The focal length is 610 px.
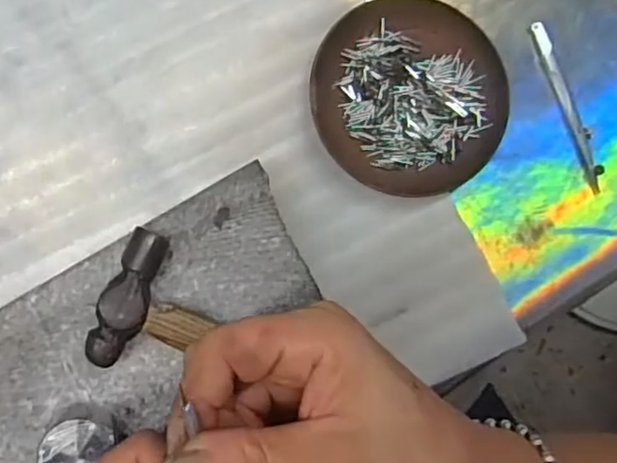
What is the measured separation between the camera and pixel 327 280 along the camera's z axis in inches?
14.48

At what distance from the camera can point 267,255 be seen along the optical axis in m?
0.303

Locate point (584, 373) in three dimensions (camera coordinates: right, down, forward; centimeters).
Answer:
(42.0, 21.5, 103.2)

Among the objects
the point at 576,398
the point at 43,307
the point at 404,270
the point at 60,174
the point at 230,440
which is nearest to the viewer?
the point at 230,440

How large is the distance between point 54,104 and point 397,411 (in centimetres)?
24.7

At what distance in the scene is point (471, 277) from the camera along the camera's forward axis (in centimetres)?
38.1

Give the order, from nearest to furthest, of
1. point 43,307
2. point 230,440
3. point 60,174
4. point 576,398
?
point 230,440 → point 43,307 → point 60,174 → point 576,398

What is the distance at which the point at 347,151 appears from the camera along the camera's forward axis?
35.7 centimetres

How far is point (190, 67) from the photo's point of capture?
1.106 feet

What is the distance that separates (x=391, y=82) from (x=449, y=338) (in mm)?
156

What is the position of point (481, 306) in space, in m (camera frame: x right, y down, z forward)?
(0.101, 0.043, 0.383)

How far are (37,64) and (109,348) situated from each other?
17.2cm

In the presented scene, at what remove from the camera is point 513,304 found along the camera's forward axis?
0.398 metres

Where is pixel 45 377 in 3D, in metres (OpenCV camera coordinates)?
(-0.126, 0.070, 0.284)

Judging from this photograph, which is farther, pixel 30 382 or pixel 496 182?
pixel 496 182

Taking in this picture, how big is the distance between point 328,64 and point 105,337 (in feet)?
0.641

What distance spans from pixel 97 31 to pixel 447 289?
10.12 inches

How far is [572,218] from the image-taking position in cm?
39.5

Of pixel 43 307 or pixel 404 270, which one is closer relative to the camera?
pixel 43 307

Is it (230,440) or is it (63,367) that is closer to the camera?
(230,440)

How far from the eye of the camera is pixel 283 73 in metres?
0.344

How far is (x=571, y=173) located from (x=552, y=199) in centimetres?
2.0

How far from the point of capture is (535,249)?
1.288ft
